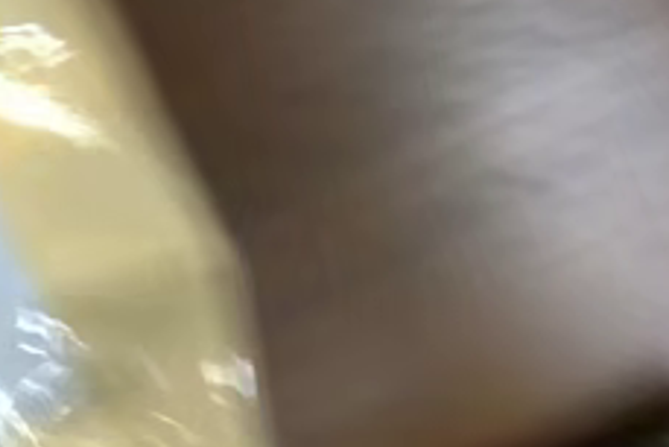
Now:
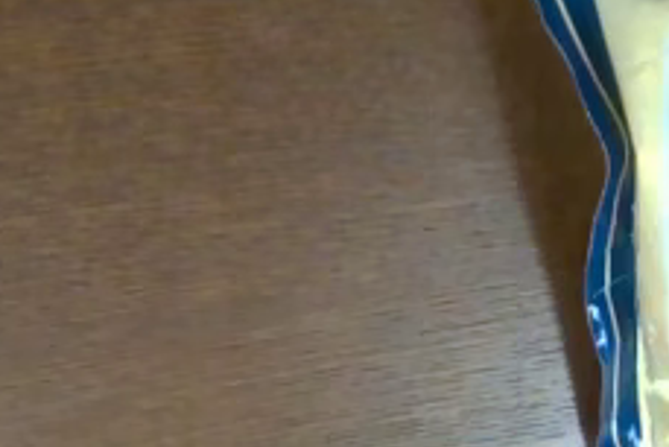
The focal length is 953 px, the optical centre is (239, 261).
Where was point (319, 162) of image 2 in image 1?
out of view
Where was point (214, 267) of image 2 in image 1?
out of view
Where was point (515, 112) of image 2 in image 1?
out of view
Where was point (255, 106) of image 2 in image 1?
out of view
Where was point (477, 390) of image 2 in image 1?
out of view
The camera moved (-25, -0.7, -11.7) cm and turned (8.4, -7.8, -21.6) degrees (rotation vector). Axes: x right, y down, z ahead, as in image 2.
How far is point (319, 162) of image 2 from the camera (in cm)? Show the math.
In image 1: out of view, so can't triangulate
Depth ≈ 20.2 cm
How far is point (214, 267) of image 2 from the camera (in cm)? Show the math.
In image 1: out of view, so can't triangulate
Depth ≈ 20.9 cm
